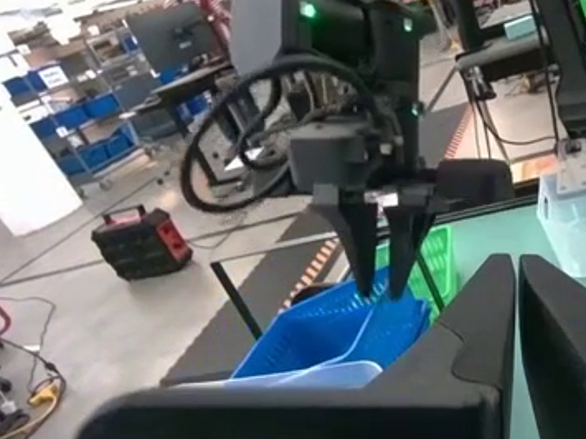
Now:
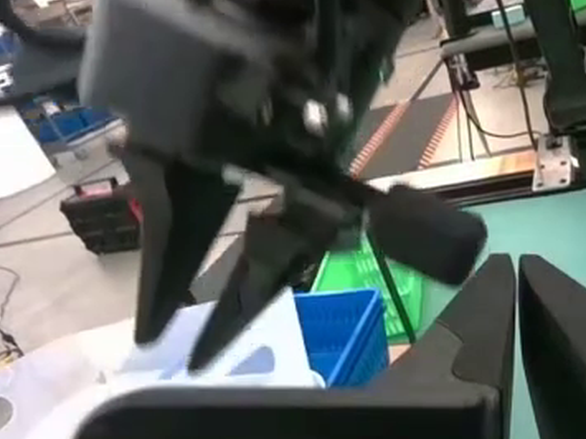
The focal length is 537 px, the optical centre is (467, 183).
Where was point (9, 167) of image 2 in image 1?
[40, 200]
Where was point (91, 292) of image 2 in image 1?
[125, 318]
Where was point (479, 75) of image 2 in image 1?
[494, 85]
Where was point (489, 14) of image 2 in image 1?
[501, 26]
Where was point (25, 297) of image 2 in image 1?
[62, 326]
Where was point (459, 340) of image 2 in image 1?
on the gripper
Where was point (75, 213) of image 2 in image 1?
[105, 242]
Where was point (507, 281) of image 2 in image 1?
on the gripper
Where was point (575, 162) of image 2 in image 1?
out of view
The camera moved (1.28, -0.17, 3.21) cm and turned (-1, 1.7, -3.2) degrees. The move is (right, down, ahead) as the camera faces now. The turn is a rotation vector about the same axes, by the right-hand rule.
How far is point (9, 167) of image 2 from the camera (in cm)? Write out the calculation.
Same point in image 1: (40, 200)
Lens distortion: too large to triangulate
Estimated depth ≈ 456.6 cm
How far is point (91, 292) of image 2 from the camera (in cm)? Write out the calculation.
Same point in image 1: (125, 318)
Lens distortion: small
Corrected for the turn = (125, 318) rotated by (1, -1.7, 3.2) degrees = (97, 291)
Disparity in x = 97 − 91 = 6 px, too small to triangulate
Estimated depth ≈ 288.9 cm
